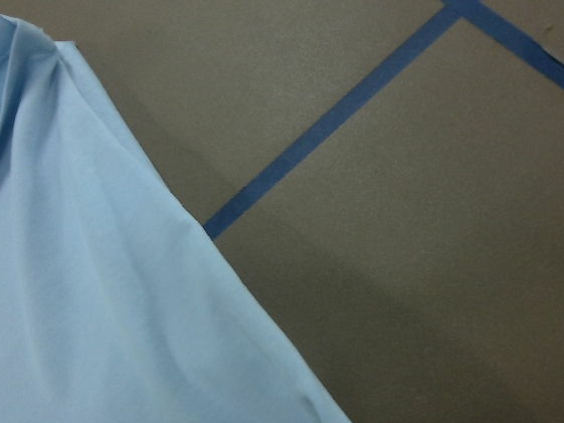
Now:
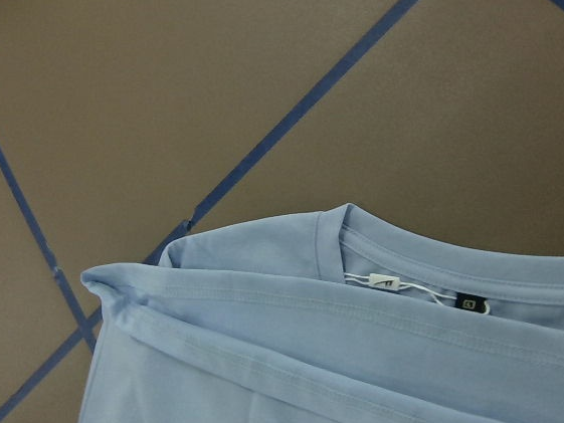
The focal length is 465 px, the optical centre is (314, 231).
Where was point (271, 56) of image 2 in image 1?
[179, 148]
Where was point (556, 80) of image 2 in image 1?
out of view
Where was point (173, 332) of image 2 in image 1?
out of view
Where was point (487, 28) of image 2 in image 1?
[483, 128]
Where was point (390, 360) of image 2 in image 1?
out of view
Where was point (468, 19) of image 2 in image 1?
[457, 114]
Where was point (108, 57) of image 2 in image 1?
out of view
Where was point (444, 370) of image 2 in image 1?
out of view
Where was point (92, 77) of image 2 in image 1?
out of view
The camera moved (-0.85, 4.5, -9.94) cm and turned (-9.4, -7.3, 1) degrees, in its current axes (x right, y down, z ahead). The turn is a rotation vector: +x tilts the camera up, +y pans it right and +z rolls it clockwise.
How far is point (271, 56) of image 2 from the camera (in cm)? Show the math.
In image 1: (179, 148)
Lens distortion: small
Without the rotation = (179, 148) rotated by (9.4, 7.3, -1) degrees = (235, 72)
Shift in x = 235 - 271 = -36 px
Pixels from centre = 235 - 314 = -79 px
Depth = (focal length * move right - pixels from centre * move ahead) / shift = (465 * (-0.85) - (-79) * (-9.94)) / (-36) = (-395.25 - 785.26) / (-36) = -1180.51 / (-36) = 32.8 cm
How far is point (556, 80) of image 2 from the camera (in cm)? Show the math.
In image 1: out of view, so can't triangulate
Depth by eye: about 25.3 cm
